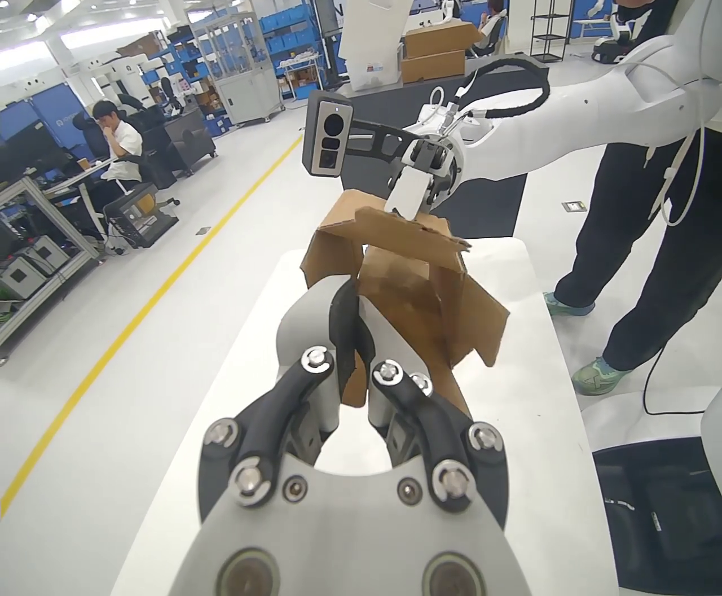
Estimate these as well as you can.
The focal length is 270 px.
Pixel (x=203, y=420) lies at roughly 45.9 cm from the camera.
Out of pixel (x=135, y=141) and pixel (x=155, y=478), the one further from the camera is pixel (x=135, y=141).
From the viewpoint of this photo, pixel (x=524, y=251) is 56.1 cm away.
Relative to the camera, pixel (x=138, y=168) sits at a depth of 264.0 cm.
